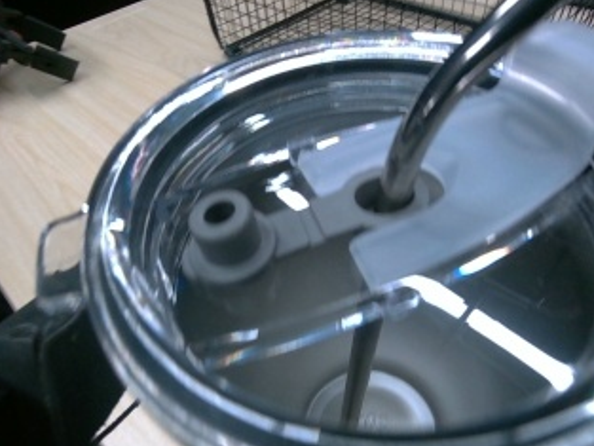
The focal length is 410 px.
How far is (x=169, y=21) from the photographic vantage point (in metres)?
0.552

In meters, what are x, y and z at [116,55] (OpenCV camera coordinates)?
(-0.210, -0.196, 0.497)

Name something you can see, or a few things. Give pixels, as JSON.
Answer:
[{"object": "clear lid", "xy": [399, 241]}, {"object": "bent metal straw", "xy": [458, 78]}, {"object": "tumbler", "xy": [209, 393]}]

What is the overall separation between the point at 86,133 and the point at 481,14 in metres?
0.441

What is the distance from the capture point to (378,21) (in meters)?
0.474

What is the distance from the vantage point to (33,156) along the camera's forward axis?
37.0 cm

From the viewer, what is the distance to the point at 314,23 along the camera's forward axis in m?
0.491

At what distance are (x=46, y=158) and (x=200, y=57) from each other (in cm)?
19.4

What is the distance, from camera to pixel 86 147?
0.370m

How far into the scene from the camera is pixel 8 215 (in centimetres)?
32.0

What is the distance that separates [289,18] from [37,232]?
372mm

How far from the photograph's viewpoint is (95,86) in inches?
17.68

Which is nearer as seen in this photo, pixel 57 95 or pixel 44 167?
pixel 44 167

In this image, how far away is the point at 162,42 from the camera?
0.507m

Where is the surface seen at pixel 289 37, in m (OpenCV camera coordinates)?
(-0.008, -0.215, 0.476)

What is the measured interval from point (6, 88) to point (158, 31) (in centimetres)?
18.1
